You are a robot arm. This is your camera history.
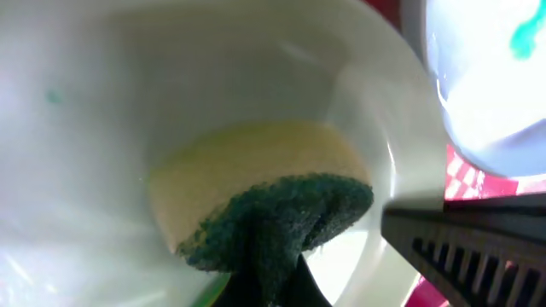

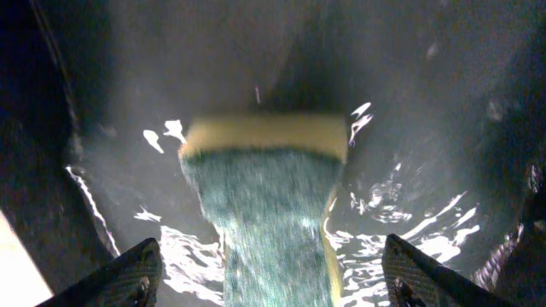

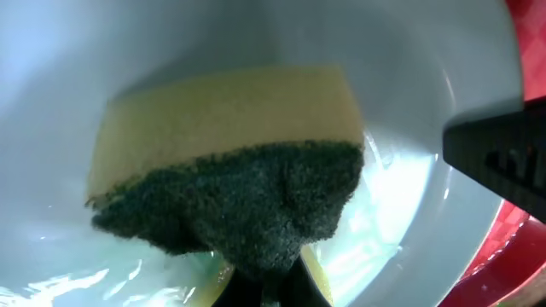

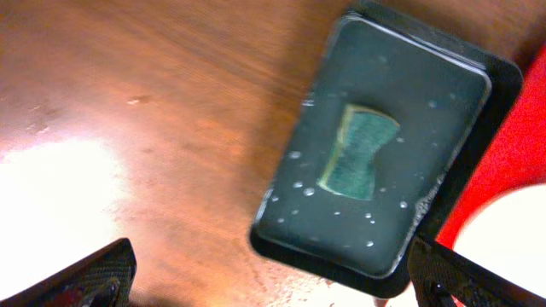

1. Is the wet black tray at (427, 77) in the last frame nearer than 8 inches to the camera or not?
no
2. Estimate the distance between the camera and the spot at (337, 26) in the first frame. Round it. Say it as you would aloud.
three inches
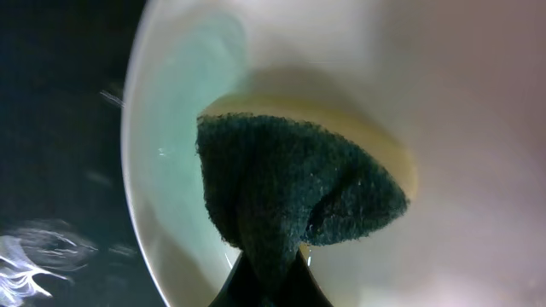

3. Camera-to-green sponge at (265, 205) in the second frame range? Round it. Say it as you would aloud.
four inches
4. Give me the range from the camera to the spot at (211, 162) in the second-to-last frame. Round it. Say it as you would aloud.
thirteen inches
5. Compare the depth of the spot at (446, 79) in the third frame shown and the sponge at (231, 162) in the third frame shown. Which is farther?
the spot at (446, 79) in the third frame shown
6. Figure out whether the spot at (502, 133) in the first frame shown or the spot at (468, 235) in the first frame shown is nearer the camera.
the spot at (468, 235) in the first frame shown
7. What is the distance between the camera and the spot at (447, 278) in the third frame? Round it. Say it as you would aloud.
five inches
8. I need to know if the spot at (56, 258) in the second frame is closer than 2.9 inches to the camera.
no
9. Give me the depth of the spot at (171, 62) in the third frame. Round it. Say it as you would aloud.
three inches
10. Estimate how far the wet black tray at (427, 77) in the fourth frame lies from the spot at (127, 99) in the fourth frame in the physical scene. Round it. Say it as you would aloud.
thirteen inches
